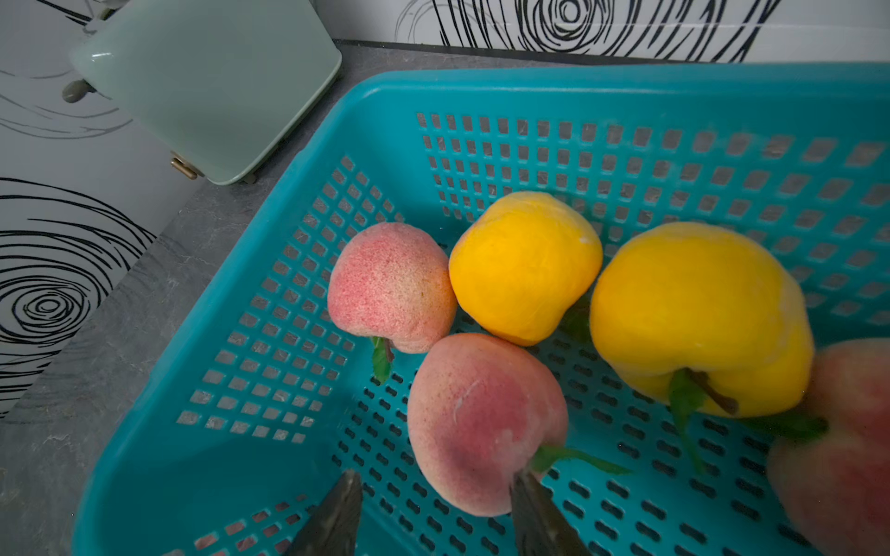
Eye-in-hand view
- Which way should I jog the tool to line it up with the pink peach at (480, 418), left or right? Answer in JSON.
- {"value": "right"}
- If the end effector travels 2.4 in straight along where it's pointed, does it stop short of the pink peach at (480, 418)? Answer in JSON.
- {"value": false}
